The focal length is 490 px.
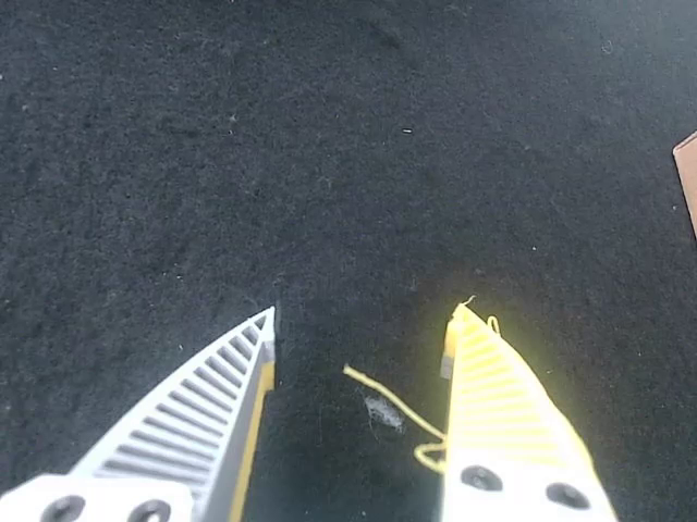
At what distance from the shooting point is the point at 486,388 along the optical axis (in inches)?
4.24

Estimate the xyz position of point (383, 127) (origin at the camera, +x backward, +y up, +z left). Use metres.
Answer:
(-0.209, 0.054, -0.020)

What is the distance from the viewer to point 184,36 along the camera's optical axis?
0.20 metres

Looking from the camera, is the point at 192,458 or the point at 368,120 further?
the point at 368,120

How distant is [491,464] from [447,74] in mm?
193

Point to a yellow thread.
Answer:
[387,395]

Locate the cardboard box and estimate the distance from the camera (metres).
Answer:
[688, 178], 0.248 metres

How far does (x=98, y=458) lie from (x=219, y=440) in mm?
20

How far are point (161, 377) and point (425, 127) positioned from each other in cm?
14.6

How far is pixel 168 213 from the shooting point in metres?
0.17

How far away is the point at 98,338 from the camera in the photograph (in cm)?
14.9

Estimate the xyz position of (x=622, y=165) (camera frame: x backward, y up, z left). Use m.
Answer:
(-0.239, 0.043, -0.137)

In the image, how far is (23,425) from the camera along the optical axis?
13.6 centimetres

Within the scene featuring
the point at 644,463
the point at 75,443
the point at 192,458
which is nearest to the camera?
the point at 192,458

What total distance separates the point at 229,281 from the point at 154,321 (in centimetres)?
2.7

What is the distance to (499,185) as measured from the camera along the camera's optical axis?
21.5 cm

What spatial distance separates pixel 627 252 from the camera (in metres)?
0.22

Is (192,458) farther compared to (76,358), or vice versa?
(76,358)

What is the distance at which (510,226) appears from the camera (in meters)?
0.21
